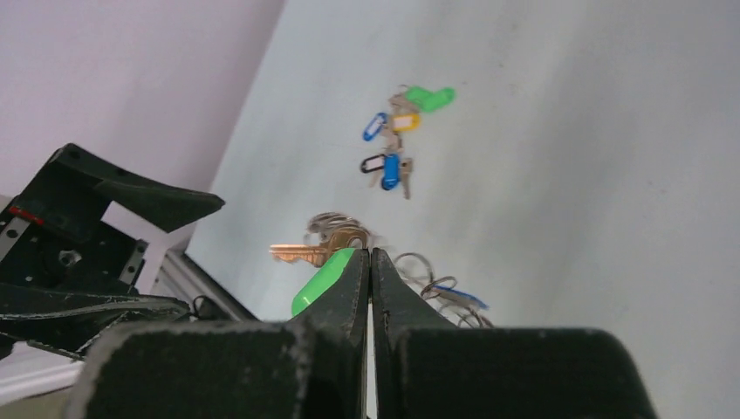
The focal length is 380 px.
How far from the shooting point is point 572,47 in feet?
1.322

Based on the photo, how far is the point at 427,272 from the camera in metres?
0.446

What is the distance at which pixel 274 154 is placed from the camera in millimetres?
678

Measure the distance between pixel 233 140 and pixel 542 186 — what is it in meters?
0.615

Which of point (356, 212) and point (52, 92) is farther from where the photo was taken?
point (52, 92)

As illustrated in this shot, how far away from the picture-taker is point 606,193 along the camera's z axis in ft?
1.161

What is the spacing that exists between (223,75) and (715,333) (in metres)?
0.862

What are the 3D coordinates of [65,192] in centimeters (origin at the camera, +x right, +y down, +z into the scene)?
(-23.0, -1.4, 27.8)

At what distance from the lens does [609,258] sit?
341 millimetres

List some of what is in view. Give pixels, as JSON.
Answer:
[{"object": "green tag", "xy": [322, 282]}, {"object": "brass key", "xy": [303, 252]}]

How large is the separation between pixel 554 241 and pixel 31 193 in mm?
438

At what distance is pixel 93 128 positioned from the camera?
0.659 meters

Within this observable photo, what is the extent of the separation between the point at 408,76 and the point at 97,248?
0.421 meters

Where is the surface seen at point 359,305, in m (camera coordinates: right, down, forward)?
(-0.003, 0.022, 0.088)

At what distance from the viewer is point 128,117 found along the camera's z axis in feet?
2.273

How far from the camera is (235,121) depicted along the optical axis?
844 mm

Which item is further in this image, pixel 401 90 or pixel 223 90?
pixel 223 90

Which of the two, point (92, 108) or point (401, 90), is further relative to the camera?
point (92, 108)
